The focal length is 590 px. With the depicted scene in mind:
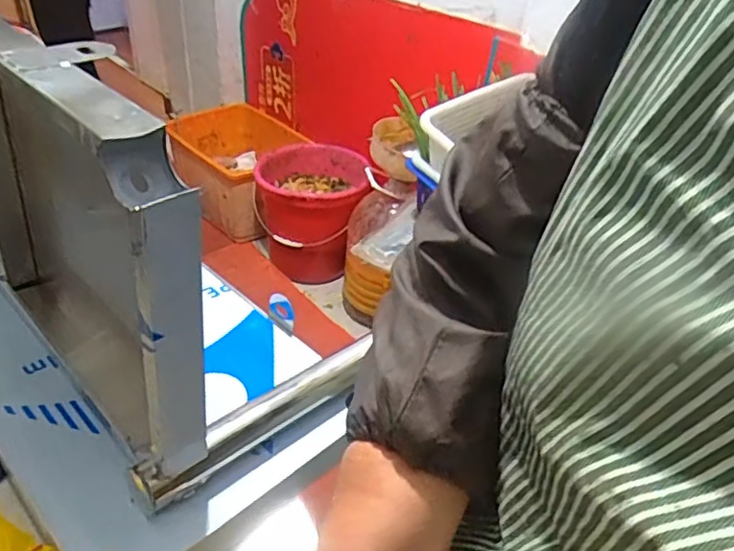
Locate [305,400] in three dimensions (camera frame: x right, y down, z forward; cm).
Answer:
(-5.4, 11.0, 51.4)

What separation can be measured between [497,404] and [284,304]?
368 mm

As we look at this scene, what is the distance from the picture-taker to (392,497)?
300 millimetres

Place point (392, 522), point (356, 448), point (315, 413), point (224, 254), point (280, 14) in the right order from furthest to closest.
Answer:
point (224, 254), point (280, 14), point (315, 413), point (356, 448), point (392, 522)

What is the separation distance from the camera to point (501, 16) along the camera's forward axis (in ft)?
4.419

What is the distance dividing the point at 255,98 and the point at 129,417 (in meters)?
1.681

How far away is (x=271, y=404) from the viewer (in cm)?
49.8

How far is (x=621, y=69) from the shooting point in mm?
235

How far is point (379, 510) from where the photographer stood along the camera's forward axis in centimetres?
29.8

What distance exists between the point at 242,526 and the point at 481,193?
317 mm

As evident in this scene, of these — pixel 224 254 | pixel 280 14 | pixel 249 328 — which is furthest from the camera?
pixel 224 254

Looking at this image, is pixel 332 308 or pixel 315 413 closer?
pixel 315 413

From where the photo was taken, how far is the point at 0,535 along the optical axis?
43.5 centimetres

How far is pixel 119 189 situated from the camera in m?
0.311

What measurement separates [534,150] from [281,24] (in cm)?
170.9

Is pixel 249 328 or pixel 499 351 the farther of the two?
pixel 249 328

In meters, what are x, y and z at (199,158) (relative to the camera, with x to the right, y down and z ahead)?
(-0.608, -0.421, 2.105)

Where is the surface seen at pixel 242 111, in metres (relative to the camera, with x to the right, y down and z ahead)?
(-0.485, -0.635, 2.271)

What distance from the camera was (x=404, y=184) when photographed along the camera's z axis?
153.7cm

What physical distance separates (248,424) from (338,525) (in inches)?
7.82

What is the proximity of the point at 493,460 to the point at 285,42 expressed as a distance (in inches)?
68.29

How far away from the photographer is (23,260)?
0.884m
